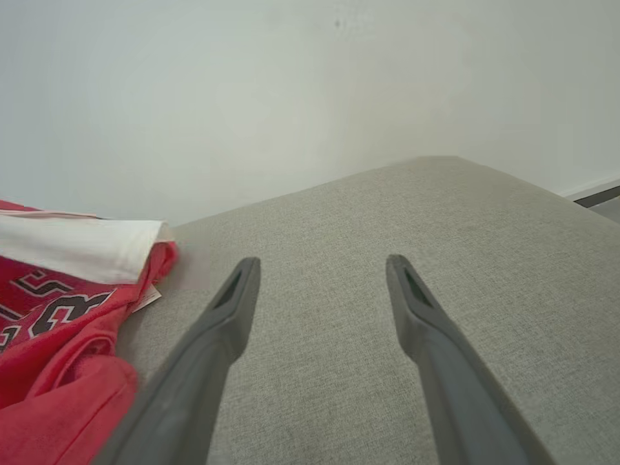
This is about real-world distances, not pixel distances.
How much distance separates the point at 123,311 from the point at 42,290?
0.329 feet

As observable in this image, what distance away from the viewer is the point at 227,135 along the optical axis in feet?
1.783

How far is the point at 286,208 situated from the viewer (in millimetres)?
401

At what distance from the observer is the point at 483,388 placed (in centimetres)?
6.2

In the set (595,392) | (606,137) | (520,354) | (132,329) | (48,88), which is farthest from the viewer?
(606,137)

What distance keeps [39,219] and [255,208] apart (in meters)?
0.225

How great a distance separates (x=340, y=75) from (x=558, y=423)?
532mm

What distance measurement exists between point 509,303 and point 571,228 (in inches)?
4.61

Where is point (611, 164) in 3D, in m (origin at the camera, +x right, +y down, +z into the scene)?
(0.752, -0.170, 0.713)

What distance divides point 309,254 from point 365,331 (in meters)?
0.104

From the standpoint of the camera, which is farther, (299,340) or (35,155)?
(35,155)

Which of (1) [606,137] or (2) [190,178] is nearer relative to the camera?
(2) [190,178]

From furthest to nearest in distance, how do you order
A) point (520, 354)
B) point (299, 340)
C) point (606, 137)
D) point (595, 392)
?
point (606, 137)
point (299, 340)
point (520, 354)
point (595, 392)

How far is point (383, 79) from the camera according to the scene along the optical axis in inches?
21.27

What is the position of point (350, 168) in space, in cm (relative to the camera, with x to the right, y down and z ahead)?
(7.9, -12.2, 60.4)

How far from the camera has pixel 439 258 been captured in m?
0.253

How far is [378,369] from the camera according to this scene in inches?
7.32

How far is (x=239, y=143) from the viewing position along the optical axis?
552 millimetres

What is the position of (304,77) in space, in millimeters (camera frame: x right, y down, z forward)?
(-8, -256, 521)

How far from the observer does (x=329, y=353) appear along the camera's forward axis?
0.202 m

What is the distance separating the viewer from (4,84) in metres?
0.462

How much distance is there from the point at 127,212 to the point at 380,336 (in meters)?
0.528

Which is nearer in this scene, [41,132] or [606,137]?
[41,132]
